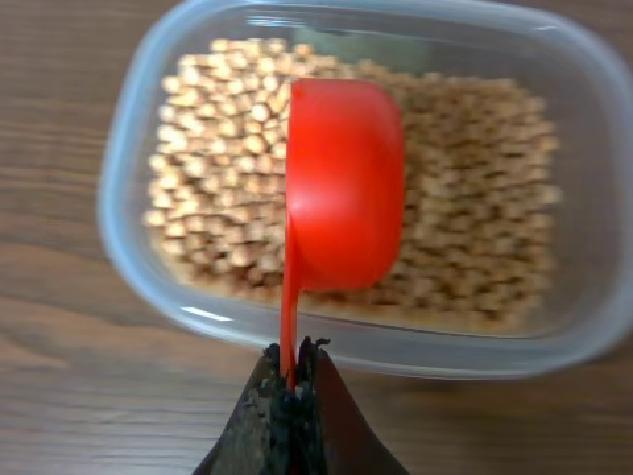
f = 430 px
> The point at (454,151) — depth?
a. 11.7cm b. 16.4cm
b
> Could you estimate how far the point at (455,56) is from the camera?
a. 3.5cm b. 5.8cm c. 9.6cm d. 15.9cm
d
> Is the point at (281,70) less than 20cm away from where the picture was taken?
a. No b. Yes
b
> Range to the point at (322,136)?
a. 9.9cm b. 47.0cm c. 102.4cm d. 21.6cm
a
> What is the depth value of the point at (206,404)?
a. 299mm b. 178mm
b
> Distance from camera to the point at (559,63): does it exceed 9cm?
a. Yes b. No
a
